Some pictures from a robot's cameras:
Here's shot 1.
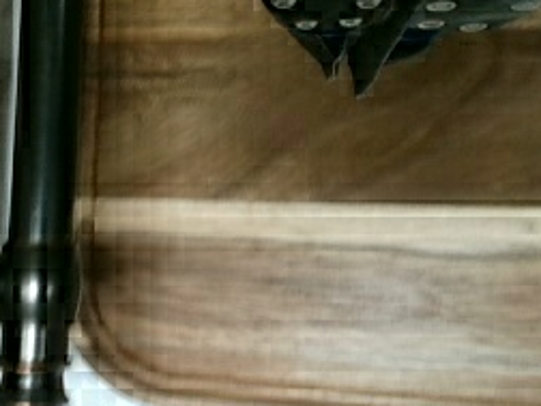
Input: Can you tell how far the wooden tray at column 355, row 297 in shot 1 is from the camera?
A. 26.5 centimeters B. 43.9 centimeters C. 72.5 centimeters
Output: A.
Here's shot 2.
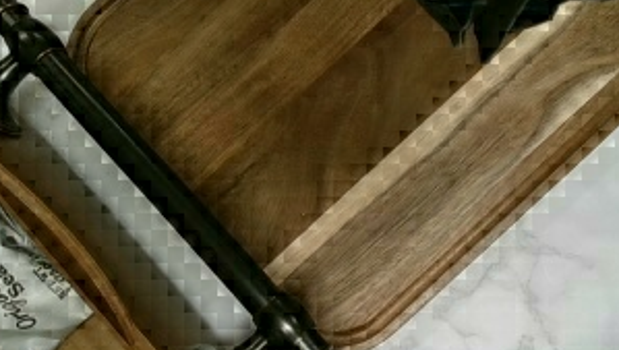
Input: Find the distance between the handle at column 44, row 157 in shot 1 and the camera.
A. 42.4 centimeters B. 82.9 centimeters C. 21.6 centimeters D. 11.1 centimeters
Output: C.
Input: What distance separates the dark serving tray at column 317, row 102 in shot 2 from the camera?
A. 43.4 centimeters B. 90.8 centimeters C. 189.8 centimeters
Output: A.
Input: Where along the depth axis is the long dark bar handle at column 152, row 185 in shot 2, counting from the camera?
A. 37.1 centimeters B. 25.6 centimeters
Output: A.
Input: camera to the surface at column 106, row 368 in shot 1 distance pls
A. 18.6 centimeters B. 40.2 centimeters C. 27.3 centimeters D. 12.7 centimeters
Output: C.
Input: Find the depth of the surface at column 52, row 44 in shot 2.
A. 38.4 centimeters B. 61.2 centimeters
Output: A.
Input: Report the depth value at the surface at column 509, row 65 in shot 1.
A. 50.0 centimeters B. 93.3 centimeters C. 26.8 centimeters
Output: C.
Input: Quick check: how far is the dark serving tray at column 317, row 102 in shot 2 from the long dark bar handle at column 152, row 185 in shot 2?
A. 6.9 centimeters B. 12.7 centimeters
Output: B.
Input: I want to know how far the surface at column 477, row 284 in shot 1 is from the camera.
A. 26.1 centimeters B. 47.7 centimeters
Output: A.
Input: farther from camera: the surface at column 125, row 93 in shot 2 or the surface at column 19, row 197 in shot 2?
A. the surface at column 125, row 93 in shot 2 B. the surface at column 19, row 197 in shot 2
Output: A.
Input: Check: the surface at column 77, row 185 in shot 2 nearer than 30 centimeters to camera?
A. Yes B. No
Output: B.
